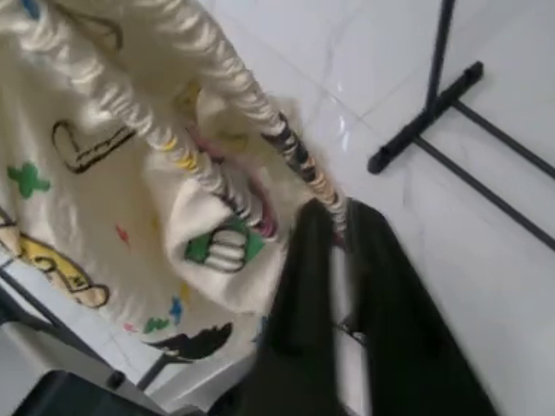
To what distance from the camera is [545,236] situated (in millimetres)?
1030

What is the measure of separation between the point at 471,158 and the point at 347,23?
1.753 ft

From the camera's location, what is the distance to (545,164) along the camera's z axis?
3.584 ft

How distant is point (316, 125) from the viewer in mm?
1254

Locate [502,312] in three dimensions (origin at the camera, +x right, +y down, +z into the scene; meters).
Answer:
(0.489, 0.228, 0.994)

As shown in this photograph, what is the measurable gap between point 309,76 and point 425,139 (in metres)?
0.371

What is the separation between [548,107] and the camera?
114.5 cm

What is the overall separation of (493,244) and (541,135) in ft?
1.015

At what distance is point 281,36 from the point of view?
138.3cm

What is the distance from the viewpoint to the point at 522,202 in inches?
42.37

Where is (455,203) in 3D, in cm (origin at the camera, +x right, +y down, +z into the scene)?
(42.4, -1.0, 110.3)

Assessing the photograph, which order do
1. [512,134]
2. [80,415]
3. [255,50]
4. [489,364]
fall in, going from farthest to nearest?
[255,50] → [512,134] → [489,364] → [80,415]

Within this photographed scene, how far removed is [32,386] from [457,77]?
47.49 inches

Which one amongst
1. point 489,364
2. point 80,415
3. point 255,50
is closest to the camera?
point 80,415

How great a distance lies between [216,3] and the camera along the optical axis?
58.06 inches

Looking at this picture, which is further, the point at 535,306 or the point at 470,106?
the point at 470,106

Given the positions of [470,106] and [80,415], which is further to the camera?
[470,106]

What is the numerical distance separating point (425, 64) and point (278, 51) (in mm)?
411

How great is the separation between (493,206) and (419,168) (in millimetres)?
195

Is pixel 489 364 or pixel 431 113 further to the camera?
pixel 431 113

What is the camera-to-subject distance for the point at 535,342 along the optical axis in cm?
96.0

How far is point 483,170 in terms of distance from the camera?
44.18 inches

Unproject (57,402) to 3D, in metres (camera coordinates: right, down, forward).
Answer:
(-0.155, 0.137, 0.332)
